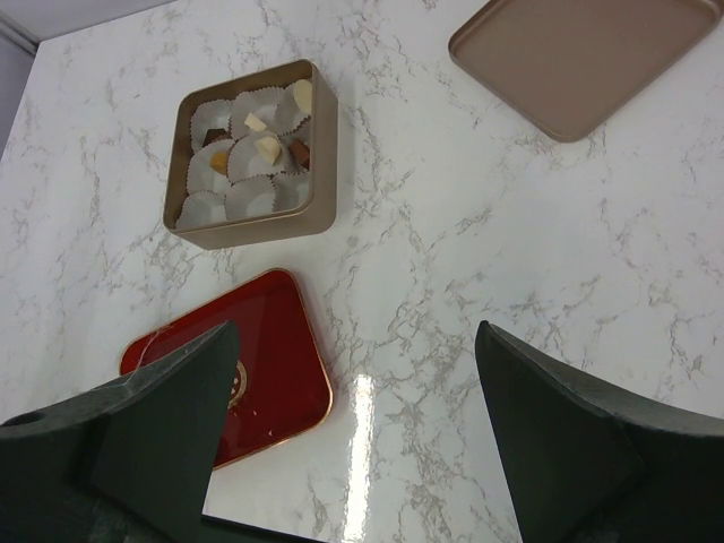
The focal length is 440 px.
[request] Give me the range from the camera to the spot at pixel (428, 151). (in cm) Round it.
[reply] 46 centimetres
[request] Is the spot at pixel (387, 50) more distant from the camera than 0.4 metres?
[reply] Yep
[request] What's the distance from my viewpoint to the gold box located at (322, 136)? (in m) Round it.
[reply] 0.46 metres
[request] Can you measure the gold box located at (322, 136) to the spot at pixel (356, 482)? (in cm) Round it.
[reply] 34 centimetres
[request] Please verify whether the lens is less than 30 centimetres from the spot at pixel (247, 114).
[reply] Nope
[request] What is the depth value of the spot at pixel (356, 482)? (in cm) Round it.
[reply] 39 centimetres
